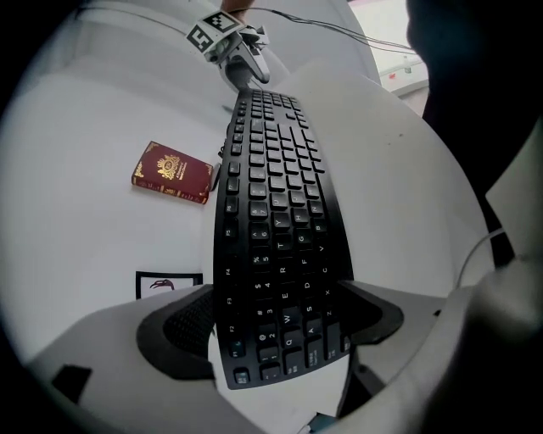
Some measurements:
What's the length of the vector from the spot at [211, 227] to the keyboard at [276, 221]? Write numbers in words.
=> two hundred ninety-seven millimetres
From this vantage point, how far off is the keyboard at [276, 221]? Write numbers in words.
=> one hundred ten millimetres
In this picture, how far from the camera is the spot at [387, 275]? Write numbers in words.
=> ninety-two millimetres
What's the range from the camera to the spot at [249, 156]? Write numbers in words.
=> one hundred twenty-five millimetres
How far from the camera would you say the spot at [258, 141] is? Write numbers in words.
=> one hundred thirty-one millimetres
Need depth of the spot at [211, 227] from the camera. Write numbers in words.
=> three hundred forty-six millimetres
What is the depth value of the spot at [232, 196]? Write numbers in words.
=> one hundred twelve millimetres
